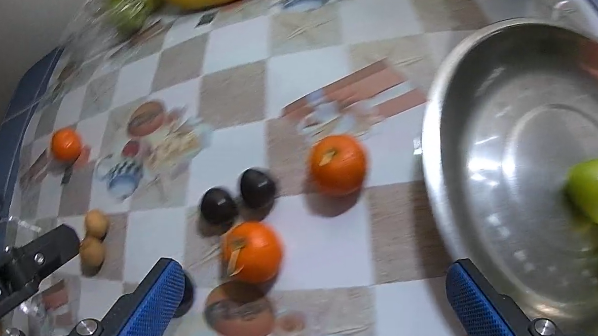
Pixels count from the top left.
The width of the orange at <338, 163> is 33 mm.
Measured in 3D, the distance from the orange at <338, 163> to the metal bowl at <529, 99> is 156 mm.
